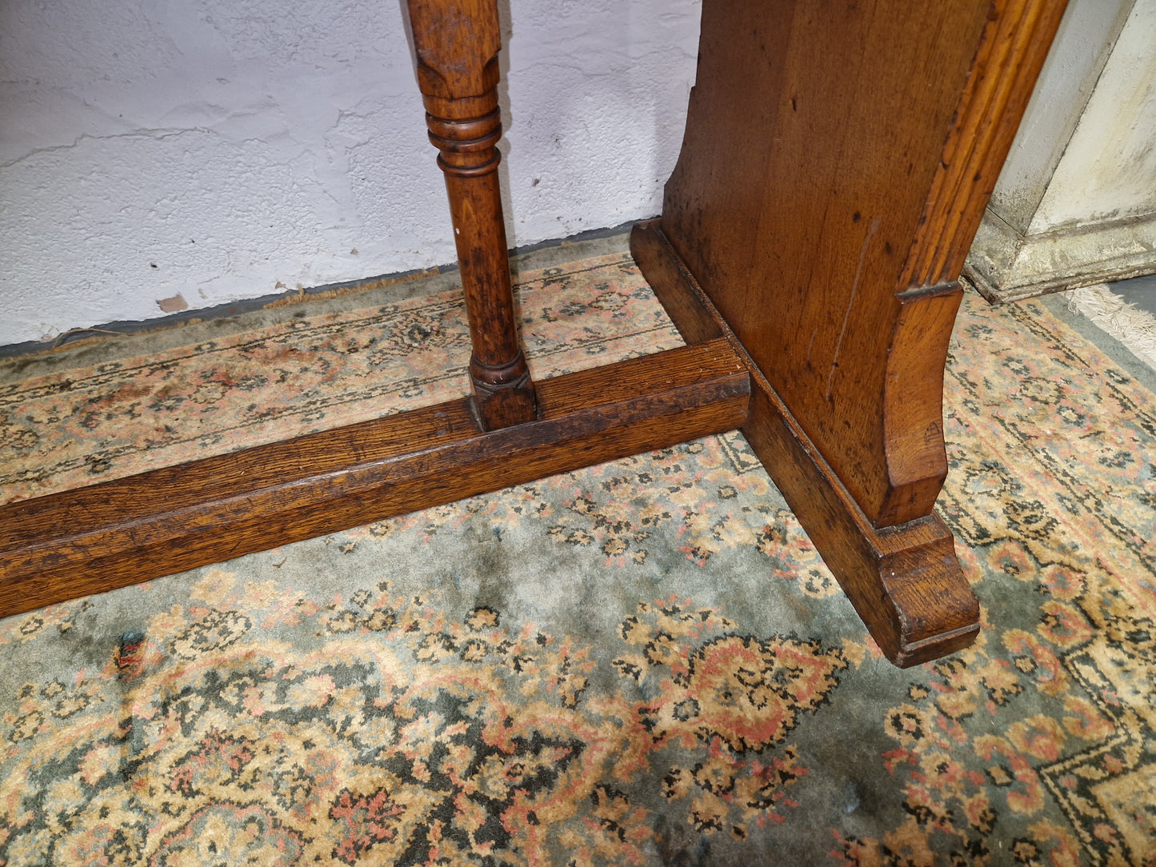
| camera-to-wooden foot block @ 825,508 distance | 0.858 m. |
